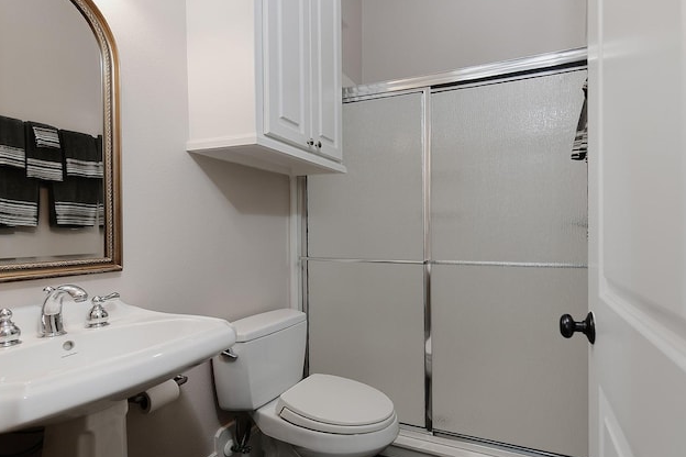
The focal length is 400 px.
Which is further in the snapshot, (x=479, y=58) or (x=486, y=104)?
(x=479, y=58)

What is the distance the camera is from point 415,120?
1.98 meters

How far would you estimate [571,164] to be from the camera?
170cm

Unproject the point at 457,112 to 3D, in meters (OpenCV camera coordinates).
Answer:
(0.55, -0.55, 1.90)

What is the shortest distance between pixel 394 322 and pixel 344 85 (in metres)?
1.36

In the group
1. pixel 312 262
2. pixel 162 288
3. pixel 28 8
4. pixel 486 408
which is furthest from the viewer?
pixel 312 262

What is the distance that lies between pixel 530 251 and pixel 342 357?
3.54 feet

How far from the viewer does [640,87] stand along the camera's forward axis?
0.48 m

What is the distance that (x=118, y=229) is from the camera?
1.20 m

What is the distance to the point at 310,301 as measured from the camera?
2178 millimetres

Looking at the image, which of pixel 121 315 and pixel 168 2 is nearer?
pixel 121 315

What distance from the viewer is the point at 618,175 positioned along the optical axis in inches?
23.1

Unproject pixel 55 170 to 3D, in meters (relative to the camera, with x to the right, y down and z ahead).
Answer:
(-0.77, -0.16, 1.07)

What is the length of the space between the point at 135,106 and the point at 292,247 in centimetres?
109

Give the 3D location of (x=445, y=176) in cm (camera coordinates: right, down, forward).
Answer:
(49, -25, 192)

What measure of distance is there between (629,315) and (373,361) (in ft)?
5.36

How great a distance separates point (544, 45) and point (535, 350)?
1.73m

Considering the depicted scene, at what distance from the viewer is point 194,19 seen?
1.43 m

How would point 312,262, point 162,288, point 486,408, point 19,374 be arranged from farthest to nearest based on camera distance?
1. point 312,262
2. point 486,408
3. point 162,288
4. point 19,374

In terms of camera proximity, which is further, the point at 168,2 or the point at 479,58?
the point at 479,58

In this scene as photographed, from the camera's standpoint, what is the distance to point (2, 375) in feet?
2.61

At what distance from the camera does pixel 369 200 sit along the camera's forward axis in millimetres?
2068

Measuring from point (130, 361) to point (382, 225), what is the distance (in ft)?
4.80
